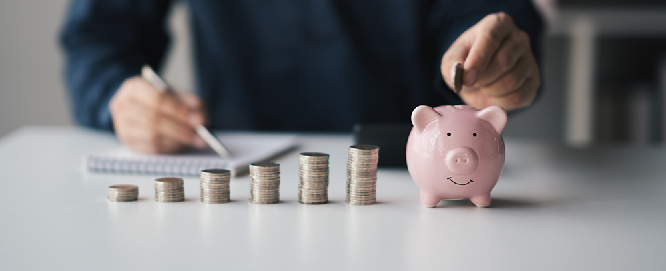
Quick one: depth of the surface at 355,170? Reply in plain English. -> It's roughly 520 millimetres from the lens.
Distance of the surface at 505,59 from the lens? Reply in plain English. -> Roughly 545 millimetres.
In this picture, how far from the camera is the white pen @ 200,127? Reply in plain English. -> Its depth is about 713 millimetres.
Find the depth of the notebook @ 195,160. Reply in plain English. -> I'd estimate 647 millimetres.
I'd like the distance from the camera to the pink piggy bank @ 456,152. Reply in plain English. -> 493 millimetres, roughly.
